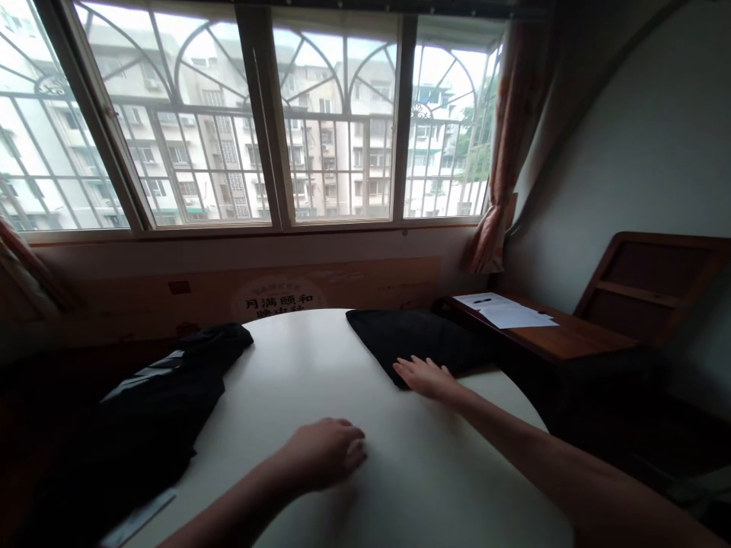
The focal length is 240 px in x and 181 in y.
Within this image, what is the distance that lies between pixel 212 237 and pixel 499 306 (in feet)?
5.71

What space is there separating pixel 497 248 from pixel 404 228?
2.169ft

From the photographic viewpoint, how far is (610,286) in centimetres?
132.5

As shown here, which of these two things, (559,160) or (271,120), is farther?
(559,160)

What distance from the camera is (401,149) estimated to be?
141.6 centimetres

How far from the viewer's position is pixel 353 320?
75.4cm

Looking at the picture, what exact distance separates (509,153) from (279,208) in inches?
55.22

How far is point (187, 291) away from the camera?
1.34 metres

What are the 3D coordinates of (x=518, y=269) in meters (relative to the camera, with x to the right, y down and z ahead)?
(1.010, -0.043, 1.748)

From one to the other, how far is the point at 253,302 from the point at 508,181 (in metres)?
1.89

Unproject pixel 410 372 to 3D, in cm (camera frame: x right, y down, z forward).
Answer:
(8.4, 25.2, 48.1)

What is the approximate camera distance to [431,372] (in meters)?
0.48

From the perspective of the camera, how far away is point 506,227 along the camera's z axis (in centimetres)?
172.7

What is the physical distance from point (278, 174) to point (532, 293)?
178.4 centimetres

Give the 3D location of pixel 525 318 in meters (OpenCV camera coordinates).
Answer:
(0.811, 0.306, 1.342)

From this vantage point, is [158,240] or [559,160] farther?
[559,160]

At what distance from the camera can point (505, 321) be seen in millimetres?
1307

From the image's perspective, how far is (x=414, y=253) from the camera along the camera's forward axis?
1762mm

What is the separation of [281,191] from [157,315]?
119.8 centimetres

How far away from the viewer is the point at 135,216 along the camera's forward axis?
1.11 meters

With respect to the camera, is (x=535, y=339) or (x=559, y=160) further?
(x=559, y=160)
